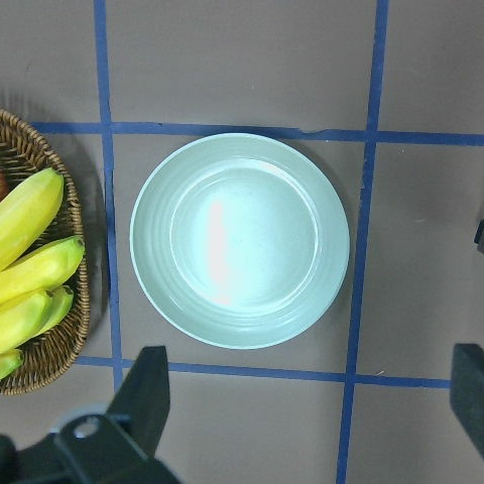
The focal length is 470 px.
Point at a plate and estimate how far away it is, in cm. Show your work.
Pixel: (241, 239)
Edge pixels: (130, 240), (349, 240)
Span in the image = 349 - 130 = 219 px
Physical span: about 19.6 cm
Depth = focal length * physical span / span in the image = 470 * 19.6 / 219 = 42.1 cm
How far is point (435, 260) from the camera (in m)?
0.438
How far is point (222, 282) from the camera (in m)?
0.448
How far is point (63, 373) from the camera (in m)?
0.450
